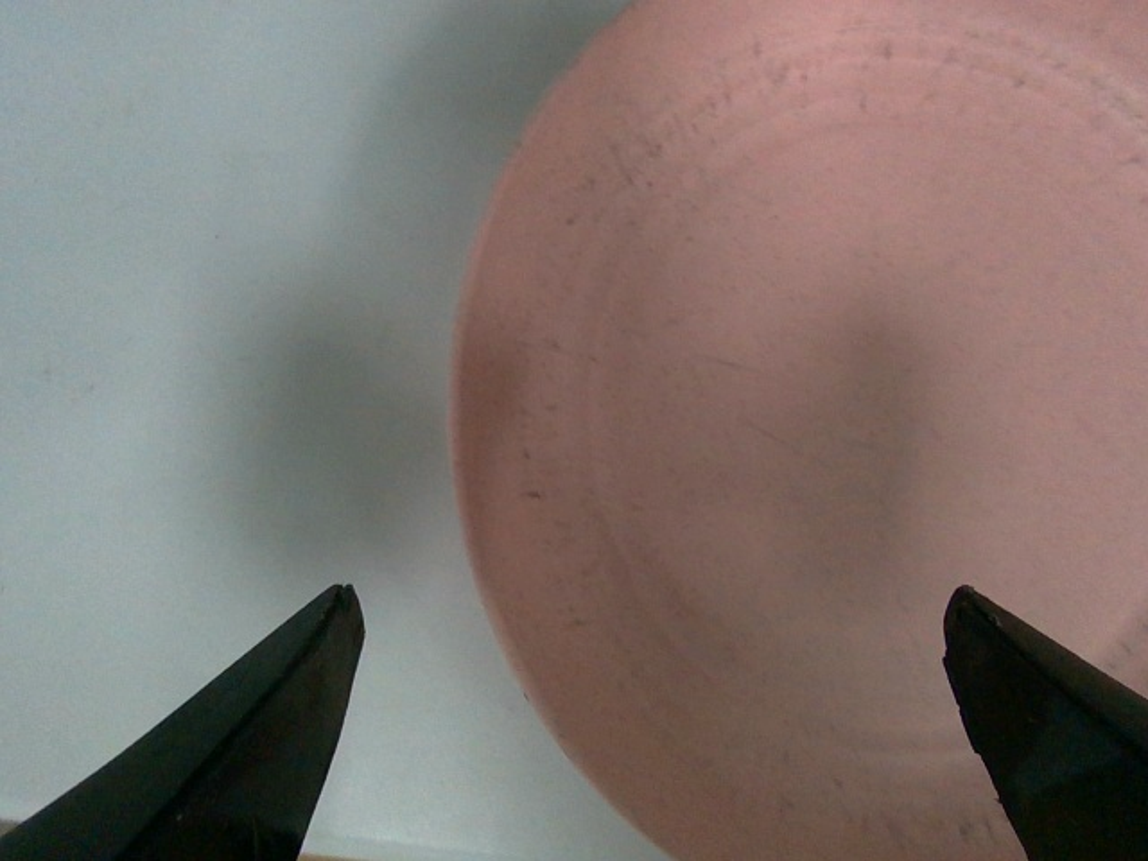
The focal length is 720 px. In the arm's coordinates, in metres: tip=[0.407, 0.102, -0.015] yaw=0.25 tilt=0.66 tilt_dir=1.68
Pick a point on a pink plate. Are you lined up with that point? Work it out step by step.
Pink plate: at (802, 357)
Spot straight below the gripper: (582, 571)
Offset right in the picture: about 0.053 m
Offset up in the picture: about 0.050 m
Picture right, in the arm's axes = (cos(yaw), sin(yaw)) = (cos(0.25), sin(0.25)) = (0.969, 0.247)
Picture up, in the arm's axes = (-sin(yaw), cos(yaw)) = (-0.247, 0.969)
Move = offset right * picture right + offset up * picture up = 0.053 * (0.969, 0.247) + 0.050 * (-0.247, 0.969) = (0.039, 0.062) m
New position = tip + move = (0.407, 0.102) + (0.039, 0.062) = (0.446, 0.164) m
Length of the move = sqrt(0.039^2 + 0.062^2) = 0.073 m
Lined up (within 0.02 m)? 0.073 >= 0.02, so no
